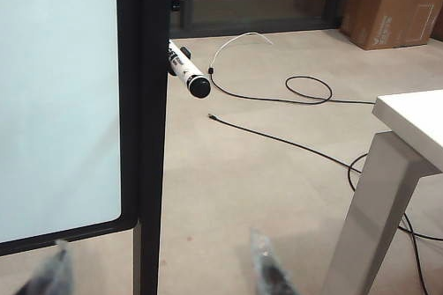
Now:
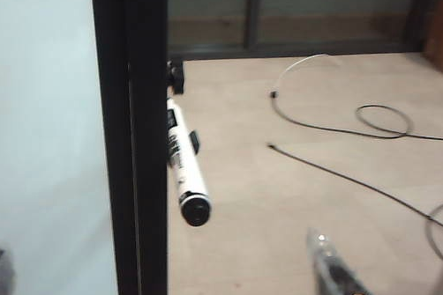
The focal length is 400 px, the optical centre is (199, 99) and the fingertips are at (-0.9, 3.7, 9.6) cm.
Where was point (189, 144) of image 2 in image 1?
[182, 54]
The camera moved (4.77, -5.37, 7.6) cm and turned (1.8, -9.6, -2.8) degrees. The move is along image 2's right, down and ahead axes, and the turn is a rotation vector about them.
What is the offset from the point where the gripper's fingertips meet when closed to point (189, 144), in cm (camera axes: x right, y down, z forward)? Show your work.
In image 1: (182, 54)
Lens distortion: small
Corrected for the turn = (182, 54) rotated by (-1.8, 9.6, 2.8) degrees = (251, 67)
Parallax in y = 67 - 144 = -77 px
Pixels from centre = 67 - 99 = -32 px
Depth = (focal length * move down - pixels from centre * move ahead) / parallax = (400 * (-5.37) - (-32) * 7.6) / (-77) = (-2148 - (-243.2)) / (-77) = -1904.8 / (-77) = 24.7 cm
Right of the camera = (x - centre x) * depth / focal length = (189 - 199) * 24.7 / 400 = -0.6 cm
Down from the camera = (y - centre y) * depth / focal length = (144 - 99) * 24.7 / 400 = 2.8 cm
Offset = (right, down, depth) - fingertips = (-0.6, 2.8, 24.7) - (-0.9, 3.7, 9.6) = (0.3, -0.9, 15.1) cm
Would the fingertips close on that exact spot? no
